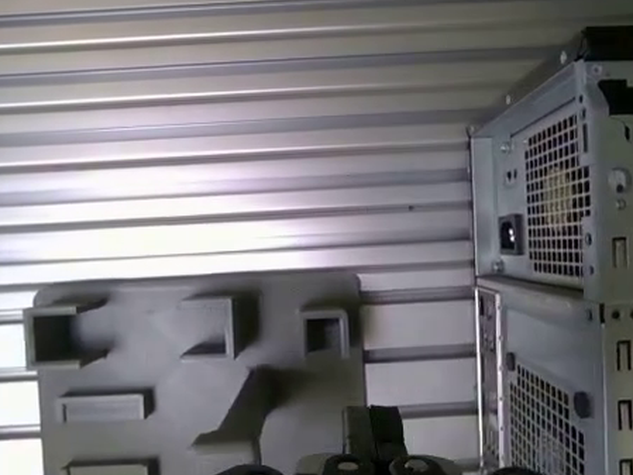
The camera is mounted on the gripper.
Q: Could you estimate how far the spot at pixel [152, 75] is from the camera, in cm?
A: 37.6 cm.
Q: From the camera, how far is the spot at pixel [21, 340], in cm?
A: 37.7 cm.
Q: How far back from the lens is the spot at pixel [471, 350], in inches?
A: 14.6 in.
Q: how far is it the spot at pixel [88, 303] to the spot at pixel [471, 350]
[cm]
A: 25.2 cm.
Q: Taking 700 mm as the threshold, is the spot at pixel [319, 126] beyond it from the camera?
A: No.
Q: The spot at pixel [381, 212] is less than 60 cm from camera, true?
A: Yes.
